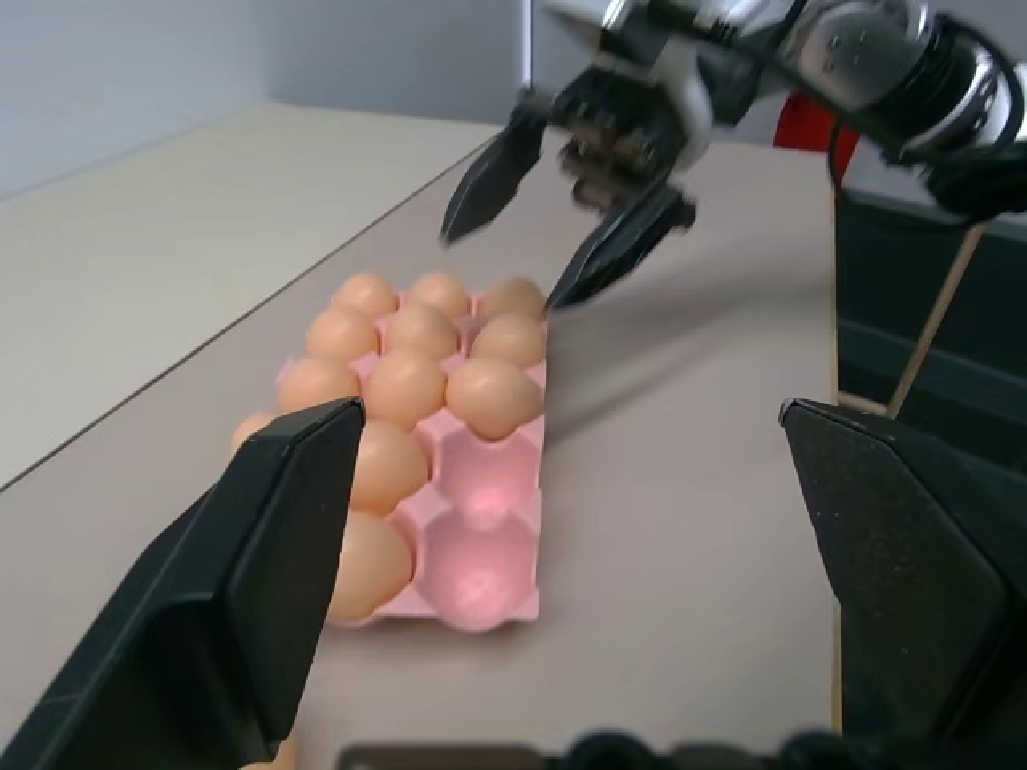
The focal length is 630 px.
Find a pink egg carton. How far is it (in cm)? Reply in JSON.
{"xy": [472, 522], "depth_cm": 25.2}
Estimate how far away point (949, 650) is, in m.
0.07
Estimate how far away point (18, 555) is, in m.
0.26
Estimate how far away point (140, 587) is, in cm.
6.0
